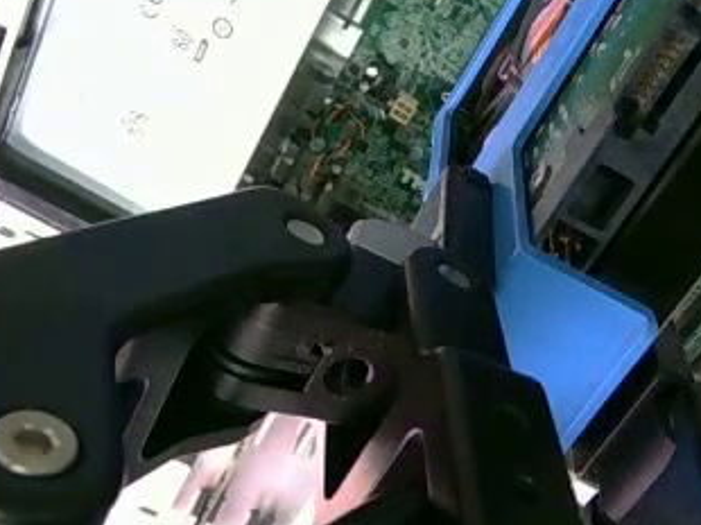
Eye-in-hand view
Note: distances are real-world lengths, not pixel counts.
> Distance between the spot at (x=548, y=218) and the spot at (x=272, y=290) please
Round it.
The direct distance between the spot at (x=548, y=218) and the spot at (x=272, y=290) works out to 5 cm.
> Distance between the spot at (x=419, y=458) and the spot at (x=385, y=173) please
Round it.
The direct distance between the spot at (x=419, y=458) and the spot at (x=385, y=173) works out to 38 cm.
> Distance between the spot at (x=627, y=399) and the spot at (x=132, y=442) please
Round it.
The direct distance between the spot at (x=627, y=399) and the spot at (x=132, y=442) works out to 7 cm.
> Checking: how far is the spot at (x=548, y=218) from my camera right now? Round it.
As far as I can tell, the spot at (x=548, y=218) is 13 cm from the camera.
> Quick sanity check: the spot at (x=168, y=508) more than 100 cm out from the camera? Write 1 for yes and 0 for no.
0
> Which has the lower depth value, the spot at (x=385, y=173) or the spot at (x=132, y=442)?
Measured from the camera, the closer of the spot at (x=385, y=173) and the spot at (x=132, y=442) is the spot at (x=132, y=442).
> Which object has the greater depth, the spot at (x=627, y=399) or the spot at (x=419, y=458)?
Seen from the camera, of the spot at (x=627, y=399) and the spot at (x=419, y=458) the further one is the spot at (x=627, y=399).
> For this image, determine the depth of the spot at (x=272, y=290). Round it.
Relative to the camera, the spot at (x=272, y=290) sits at a depth of 10 cm.
